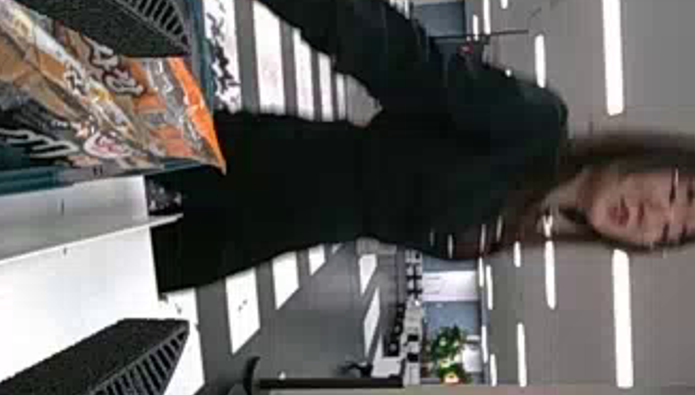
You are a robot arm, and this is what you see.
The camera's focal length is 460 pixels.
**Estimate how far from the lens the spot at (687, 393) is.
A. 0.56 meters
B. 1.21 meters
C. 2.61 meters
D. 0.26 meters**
C

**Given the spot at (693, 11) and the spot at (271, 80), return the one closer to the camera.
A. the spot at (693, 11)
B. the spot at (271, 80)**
A

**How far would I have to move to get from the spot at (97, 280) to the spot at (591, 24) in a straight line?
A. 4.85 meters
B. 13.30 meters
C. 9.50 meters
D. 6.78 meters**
A

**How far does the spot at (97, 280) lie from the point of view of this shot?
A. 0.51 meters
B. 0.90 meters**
A

